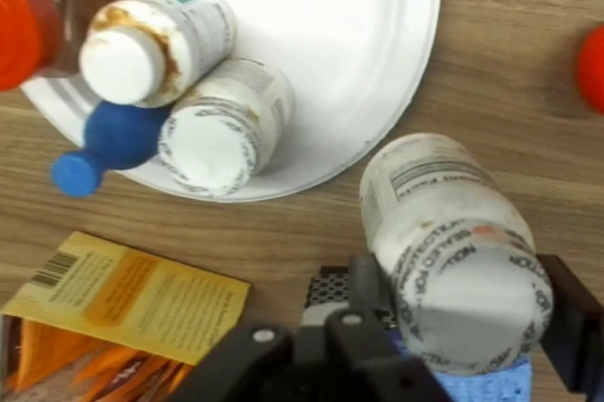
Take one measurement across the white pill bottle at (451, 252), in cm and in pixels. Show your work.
Physical size ≈ 4.1 cm
Edges: (389, 277), (527, 223)
Size in the image = √((527 − 389)² + (277 − 223)²) = 148 px
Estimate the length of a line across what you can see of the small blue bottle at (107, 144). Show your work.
Physical size ≈ 2.5 cm
Edges: (84, 128), (136, 166)
Size in the image = √((136 − 84)² + (166 − 128)²) = 64 px
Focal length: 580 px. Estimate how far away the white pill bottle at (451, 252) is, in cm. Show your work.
Distance from the camera = focal length × physical size / size in the image = 580 × 4.1 / 148 = 16.1 cm
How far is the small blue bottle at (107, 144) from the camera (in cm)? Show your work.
Distance from the camera = focal length × physical size / size in the image = 580 × 2.5 / 64 = 22.7 cm
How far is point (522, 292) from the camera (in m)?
0.14
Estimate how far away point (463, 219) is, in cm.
14.9
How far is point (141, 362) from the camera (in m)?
0.31
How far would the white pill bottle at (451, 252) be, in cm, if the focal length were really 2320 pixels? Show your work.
Distance from the camera = focal length × physical size / size in the image = 2320 × 4.1 / 148 = 64.3 cm
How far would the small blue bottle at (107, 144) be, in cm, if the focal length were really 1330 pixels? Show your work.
Distance from the camera = focal length × physical size / size in the image = 1330 × 2.5 / 64 = 52.0 cm
